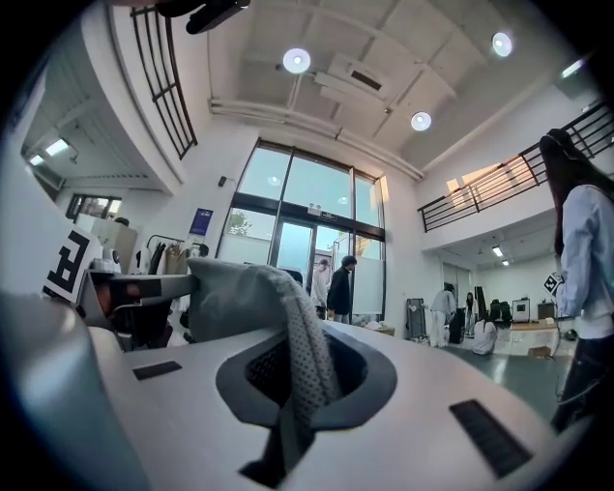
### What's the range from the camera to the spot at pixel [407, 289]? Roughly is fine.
10 ft

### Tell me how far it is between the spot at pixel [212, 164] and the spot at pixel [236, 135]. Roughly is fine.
3 ft

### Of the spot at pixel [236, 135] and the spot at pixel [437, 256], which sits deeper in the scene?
the spot at pixel [437, 256]

